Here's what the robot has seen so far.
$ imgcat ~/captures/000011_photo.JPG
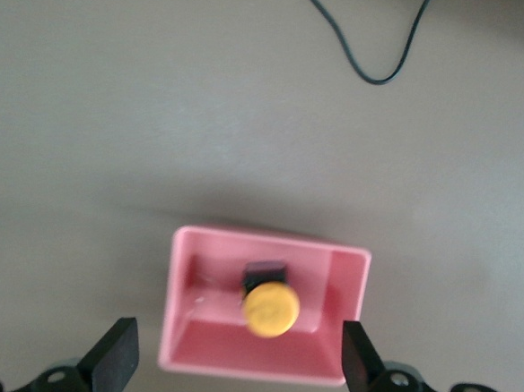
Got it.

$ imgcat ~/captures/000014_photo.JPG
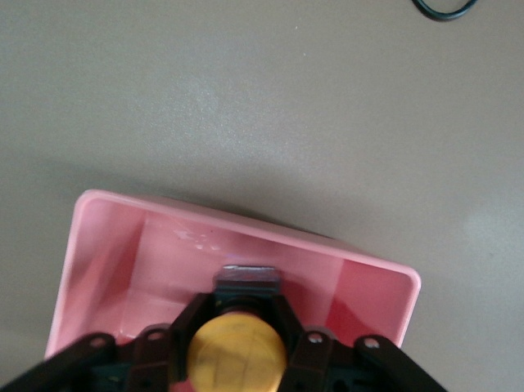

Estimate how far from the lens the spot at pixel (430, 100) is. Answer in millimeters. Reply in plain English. Somewhere near 198mm.
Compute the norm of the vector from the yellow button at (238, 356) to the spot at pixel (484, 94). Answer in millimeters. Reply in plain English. Estimated: 212mm.
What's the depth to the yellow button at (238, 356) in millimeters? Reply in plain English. The depth is 119mm.
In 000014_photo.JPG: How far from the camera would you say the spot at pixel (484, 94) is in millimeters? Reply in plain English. Estimated at 200mm.
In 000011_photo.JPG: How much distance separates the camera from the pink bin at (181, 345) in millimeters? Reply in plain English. The camera is 281mm from the pink bin at (181, 345).
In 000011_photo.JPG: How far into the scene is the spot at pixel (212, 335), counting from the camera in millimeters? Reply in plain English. 304mm.
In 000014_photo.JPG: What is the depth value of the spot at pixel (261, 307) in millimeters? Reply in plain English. Approximately 150mm.
